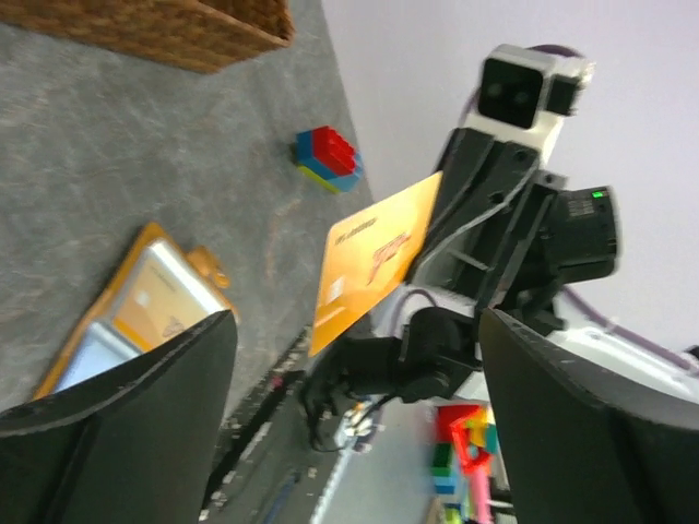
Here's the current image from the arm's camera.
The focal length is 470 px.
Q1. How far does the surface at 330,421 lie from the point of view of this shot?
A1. 18.8 inches

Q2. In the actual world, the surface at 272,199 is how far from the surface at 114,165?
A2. 7.1 inches

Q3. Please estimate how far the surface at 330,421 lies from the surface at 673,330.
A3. 22.3 inches

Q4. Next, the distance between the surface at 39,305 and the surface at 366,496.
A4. 17.1 inches

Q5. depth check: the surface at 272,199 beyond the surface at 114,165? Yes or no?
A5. yes

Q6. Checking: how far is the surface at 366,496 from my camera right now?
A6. 21.6 inches

